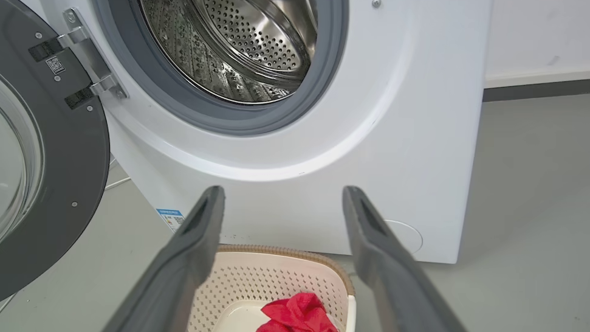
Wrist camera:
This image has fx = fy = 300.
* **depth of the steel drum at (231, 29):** 30.4 in
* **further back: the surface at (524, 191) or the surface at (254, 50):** the surface at (254, 50)
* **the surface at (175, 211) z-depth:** 25.6 in
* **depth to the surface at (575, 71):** 32.2 in
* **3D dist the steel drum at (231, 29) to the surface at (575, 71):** 36.1 in
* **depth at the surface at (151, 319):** 2.4 in
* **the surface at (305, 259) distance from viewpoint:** 18.9 in
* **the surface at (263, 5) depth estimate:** 28.3 in
